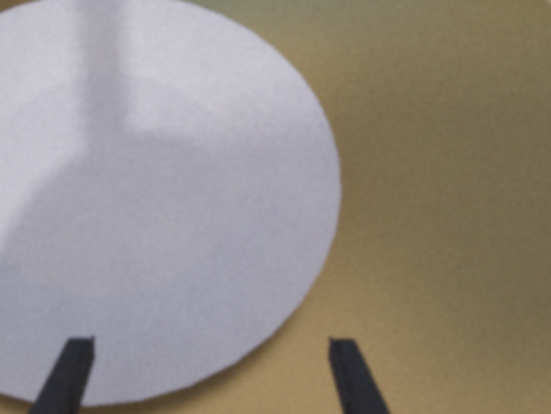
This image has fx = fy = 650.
Is the spot at (94,55) in front of the spot at (64,253), as seen from the camera? Answer in JSON.
Answer: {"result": false}
How far away from the viewer does the plate @ (96,195) sit in centimeters? Answer in JSON.
Answer: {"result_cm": 25.6}
Depth reading at the spot at (503,294) in centimeters? Answer in JSON.
Answer: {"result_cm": 26.8}
How far do you reckon the plate @ (96,195) is from the spot at (268,226) in centimeters? Answer in JSON.
Answer: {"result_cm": 7.0}
Would the spot at (191,88) be more than 60 centimetres from the camera in this shot? Answer in JSON.
Answer: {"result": false}
Tell me how far into the scene the spot at (268,226) sits, measured from the camera. Use centimeters. Answer in JSON.
Answer: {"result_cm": 25.4}
If you stretched a string from the spot at (191,88) straight to the spot at (390,210), how long would it be in centimeters? Answer in JSON.
Answer: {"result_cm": 10.3}
